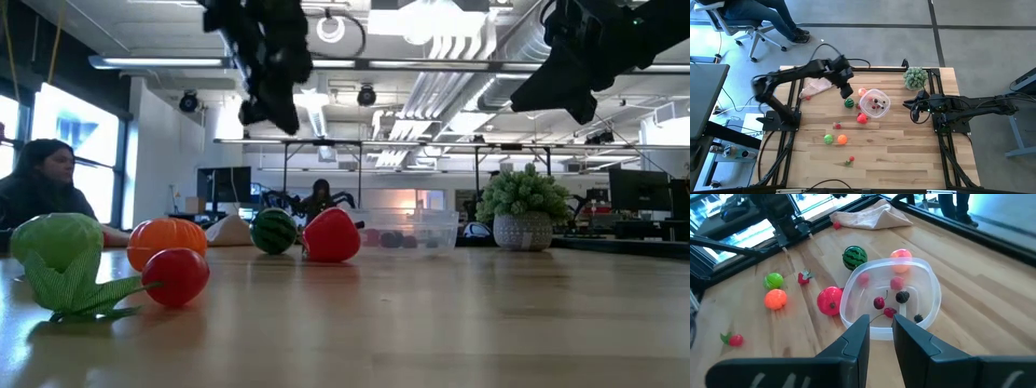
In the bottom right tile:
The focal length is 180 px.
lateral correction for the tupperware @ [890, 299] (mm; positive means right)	36
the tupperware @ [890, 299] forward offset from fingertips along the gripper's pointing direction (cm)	24.1
